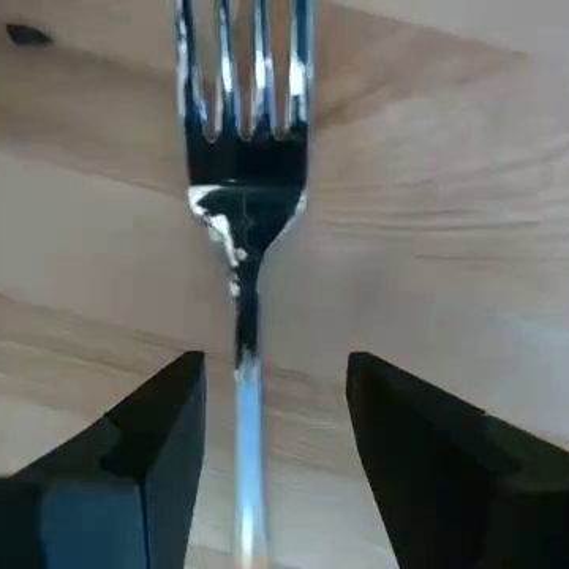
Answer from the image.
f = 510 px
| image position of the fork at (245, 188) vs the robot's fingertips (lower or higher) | higher |
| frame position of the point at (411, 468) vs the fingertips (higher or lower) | lower |
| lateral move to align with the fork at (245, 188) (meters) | left: 0.009 |
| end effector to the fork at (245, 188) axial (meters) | 0.009 |
